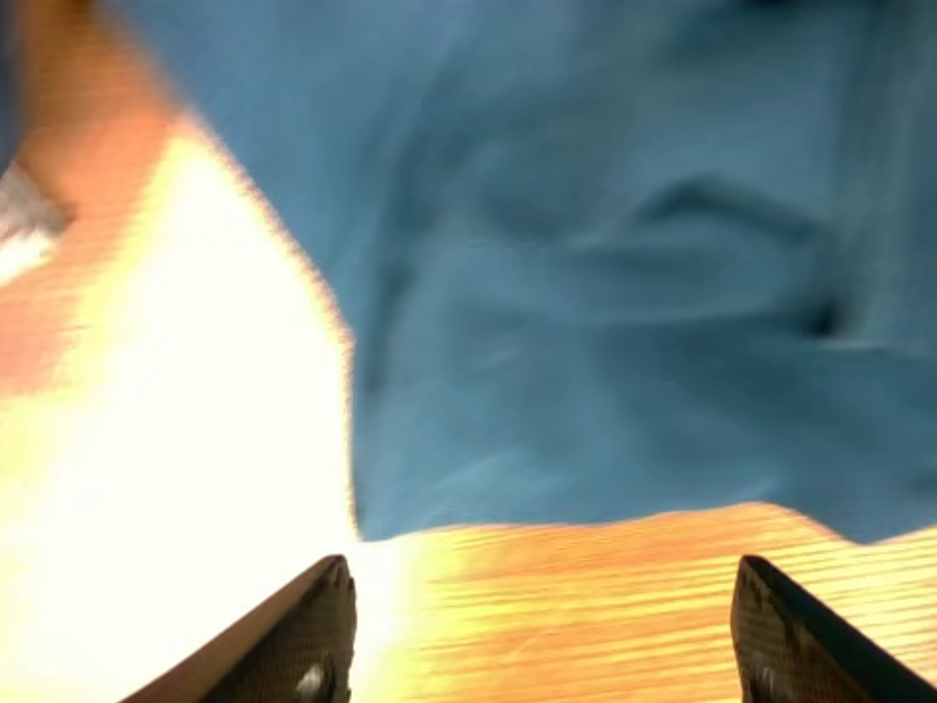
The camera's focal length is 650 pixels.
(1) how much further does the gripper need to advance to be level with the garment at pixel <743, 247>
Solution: Around 10.9 cm
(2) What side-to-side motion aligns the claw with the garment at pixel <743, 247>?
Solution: 5.6 cm to the right
